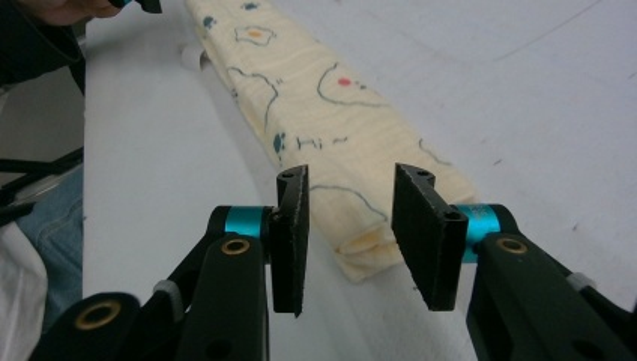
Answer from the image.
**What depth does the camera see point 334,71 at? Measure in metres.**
0.211

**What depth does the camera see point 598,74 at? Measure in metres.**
0.172

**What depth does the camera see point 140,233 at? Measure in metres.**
0.195

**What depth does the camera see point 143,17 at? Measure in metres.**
0.418

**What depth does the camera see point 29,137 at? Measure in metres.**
1.510

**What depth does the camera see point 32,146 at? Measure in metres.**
1.450

